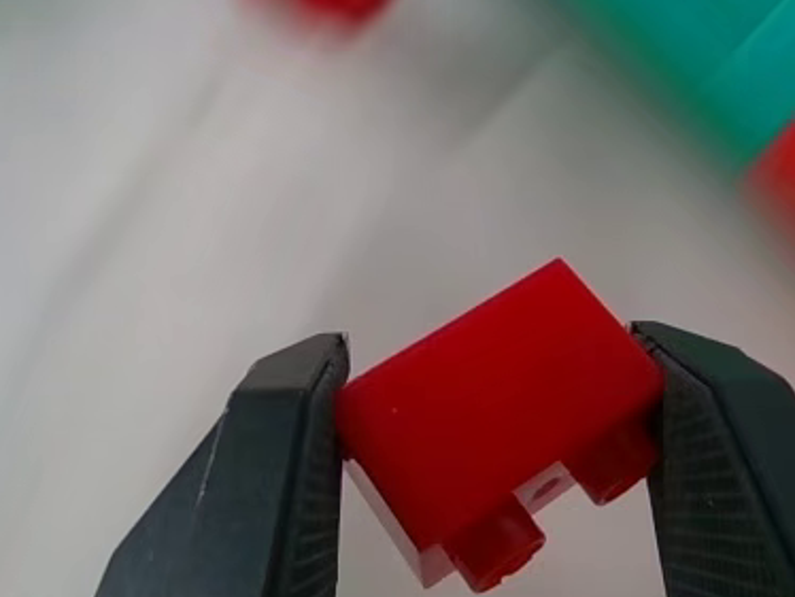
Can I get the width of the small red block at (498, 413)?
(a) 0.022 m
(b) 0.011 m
a
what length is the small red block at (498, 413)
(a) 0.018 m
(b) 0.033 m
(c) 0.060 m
b
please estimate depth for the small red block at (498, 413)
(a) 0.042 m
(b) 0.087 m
b
